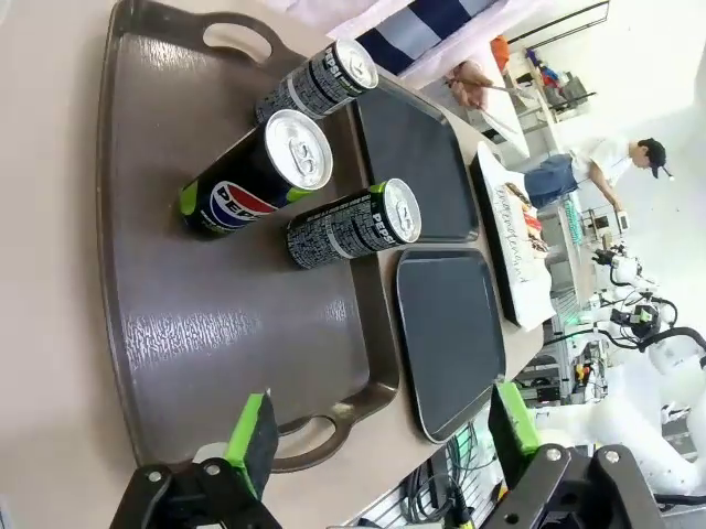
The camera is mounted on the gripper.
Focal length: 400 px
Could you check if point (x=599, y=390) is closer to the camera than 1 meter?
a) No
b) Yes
a
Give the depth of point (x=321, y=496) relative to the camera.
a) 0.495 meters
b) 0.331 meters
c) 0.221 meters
b
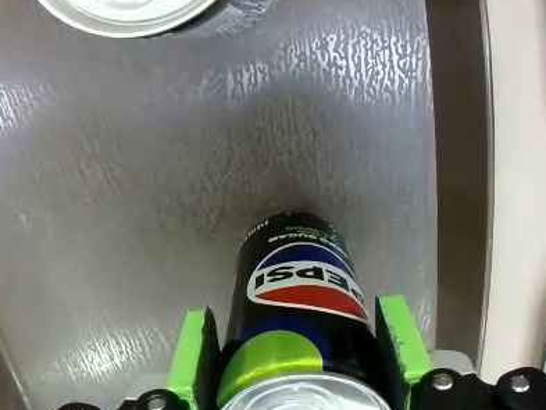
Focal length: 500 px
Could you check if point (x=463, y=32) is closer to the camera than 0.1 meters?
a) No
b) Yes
a
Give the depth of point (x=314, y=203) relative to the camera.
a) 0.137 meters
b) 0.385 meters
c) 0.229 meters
c
